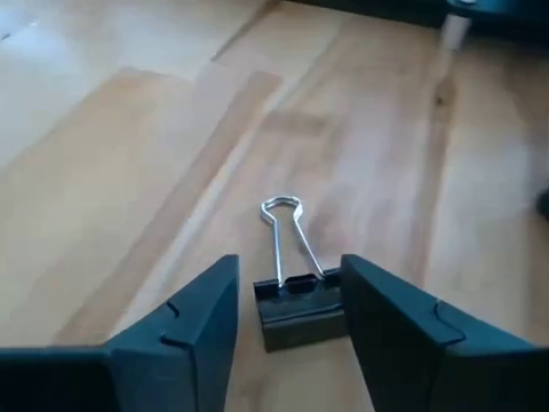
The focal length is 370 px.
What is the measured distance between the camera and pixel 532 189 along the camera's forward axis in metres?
0.133

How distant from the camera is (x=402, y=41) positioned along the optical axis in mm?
188

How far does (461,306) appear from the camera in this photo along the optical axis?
0.109m

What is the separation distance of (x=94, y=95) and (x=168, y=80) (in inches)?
1.34

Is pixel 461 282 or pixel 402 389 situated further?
pixel 461 282

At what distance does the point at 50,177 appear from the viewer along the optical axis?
0.138m

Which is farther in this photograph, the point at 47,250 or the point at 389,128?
the point at 389,128

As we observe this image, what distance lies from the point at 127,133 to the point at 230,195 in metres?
0.055

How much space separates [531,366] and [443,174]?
10.4 cm

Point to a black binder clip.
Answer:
[300,311]

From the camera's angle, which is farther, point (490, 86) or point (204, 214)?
point (490, 86)

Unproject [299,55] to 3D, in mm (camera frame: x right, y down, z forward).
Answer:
(12, -73, 181)

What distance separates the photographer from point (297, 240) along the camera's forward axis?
0.121m

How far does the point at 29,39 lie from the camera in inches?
7.56

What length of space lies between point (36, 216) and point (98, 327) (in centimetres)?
5.1

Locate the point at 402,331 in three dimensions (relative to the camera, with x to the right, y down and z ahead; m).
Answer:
(0.024, 0.024, 0.071)

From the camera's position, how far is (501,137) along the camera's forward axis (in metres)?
0.149

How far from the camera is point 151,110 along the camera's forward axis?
6.22 inches
